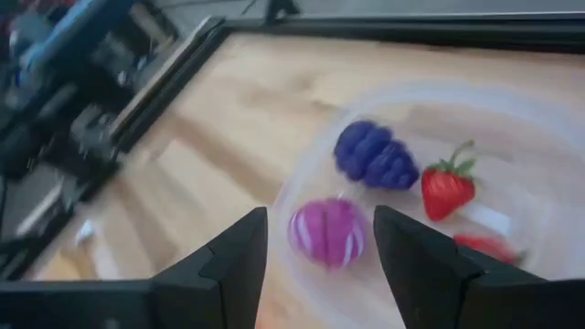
How far left or right should I steer the arm to line up with the red strawberry @ (490,246)?
10.4 centimeters right.
What forward advance puts the fingertips level with the red strawberry @ (490,246)?
4.9 centimeters.
Measure how far the red strawberry @ (490,246) sits above or below the gripper's centerline in the wrist view.
4.8 centimeters down.
